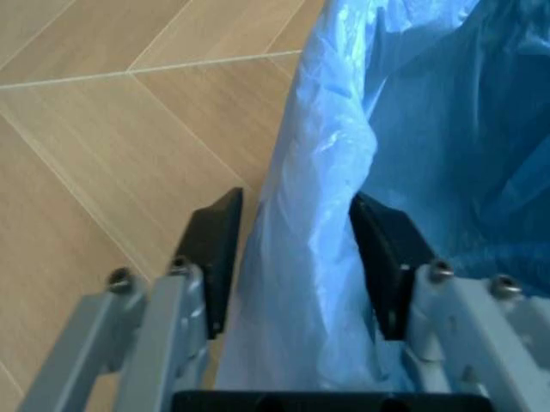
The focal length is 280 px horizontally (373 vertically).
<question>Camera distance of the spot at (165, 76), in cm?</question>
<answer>approx. 39.7 cm</answer>
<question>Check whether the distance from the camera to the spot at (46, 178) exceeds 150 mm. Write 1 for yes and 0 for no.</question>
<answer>1</answer>
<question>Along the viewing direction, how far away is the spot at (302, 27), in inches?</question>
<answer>approx. 16.9 in</answer>
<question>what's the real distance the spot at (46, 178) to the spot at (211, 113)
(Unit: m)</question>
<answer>approx. 0.217 m</answer>
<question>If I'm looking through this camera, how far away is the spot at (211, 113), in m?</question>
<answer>approx. 0.383 m</answer>
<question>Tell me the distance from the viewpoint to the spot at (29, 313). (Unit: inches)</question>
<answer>approx. 12.0 in</answer>
